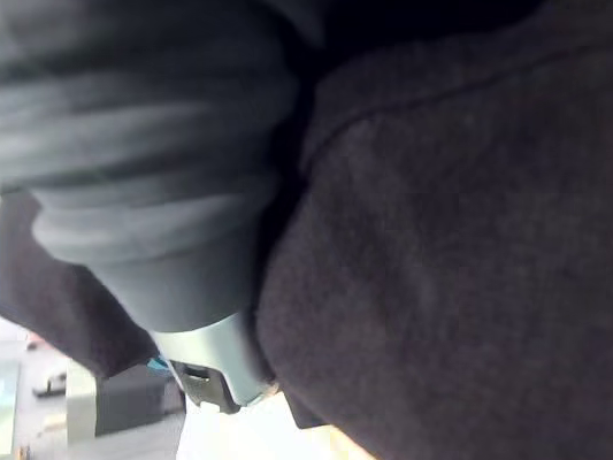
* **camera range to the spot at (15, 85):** 40 mm.
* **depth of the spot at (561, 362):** 45 mm.
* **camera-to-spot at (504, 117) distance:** 52 mm.
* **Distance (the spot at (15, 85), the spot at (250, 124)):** 27 mm.
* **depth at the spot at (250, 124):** 51 mm.
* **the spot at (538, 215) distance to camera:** 52 mm.
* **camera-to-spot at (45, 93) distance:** 41 mm.
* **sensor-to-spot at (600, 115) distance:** 49 mm.
